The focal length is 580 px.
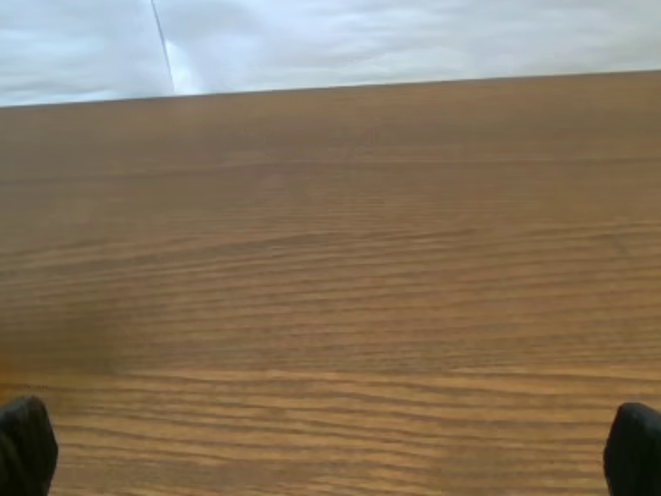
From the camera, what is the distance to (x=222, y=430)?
0.910 ft

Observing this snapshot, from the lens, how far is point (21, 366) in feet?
1.06

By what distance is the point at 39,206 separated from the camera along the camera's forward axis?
1.516ft

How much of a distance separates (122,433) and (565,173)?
0.35 m

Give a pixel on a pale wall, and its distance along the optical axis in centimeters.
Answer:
[472,4], 55.4 centimeters

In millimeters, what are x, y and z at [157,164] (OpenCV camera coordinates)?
(-152, -73, 503)

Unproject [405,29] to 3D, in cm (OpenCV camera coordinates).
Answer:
(7.4, -21.6, 57.1)

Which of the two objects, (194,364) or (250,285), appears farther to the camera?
(250,285)

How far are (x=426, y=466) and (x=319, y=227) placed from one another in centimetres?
19.5

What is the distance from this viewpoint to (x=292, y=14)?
22.45 inches

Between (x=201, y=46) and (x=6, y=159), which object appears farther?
(x=201, y=46)

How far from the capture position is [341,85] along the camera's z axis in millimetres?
610

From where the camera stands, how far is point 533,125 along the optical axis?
50.1cm

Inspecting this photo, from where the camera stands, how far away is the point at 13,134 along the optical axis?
1.906 ft

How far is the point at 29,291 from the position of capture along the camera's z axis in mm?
376

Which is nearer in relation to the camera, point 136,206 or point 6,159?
point 136,206

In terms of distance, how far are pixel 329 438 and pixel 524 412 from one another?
0.305 feet

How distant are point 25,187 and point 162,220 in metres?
0.15
